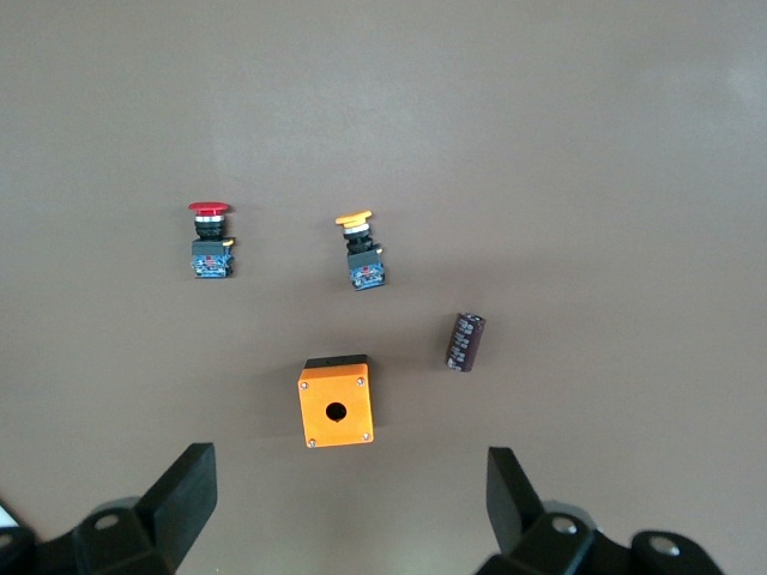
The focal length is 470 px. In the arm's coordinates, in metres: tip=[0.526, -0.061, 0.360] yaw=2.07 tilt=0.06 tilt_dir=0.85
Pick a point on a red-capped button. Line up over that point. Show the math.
Red-capped button: at (206, 209)
Where the gripper would land: (366, 290)
Offset right in the image ~ -0.160 m
Offset up in the image ~ 0.087 m
Image right, in the arm's axes = (cos(yaw), sin(yaw)) = (cos(2.07), sin(2.07)) = (-0.479, 0.878)
Image up, in the arm's axes = (-sin(yaw), cos(yaw)) = (-0.878, -0.479)
Move = offset right * image right + offset up * image up = -0.160 * (-0.479, 0.878) + 0.087 * (-0.878, -0.479) = (0.000, -0.182) m
New position = tip + move = (0.526, -0.061) + (0.000, -0.182) = (0.526, -0.243) m
Distance to move = sqrt(0.000**2 + (-0.182)**2) = 0.182 m
Lined up before moving (within 0.02 m)? 0.182 >= 0.02, so no
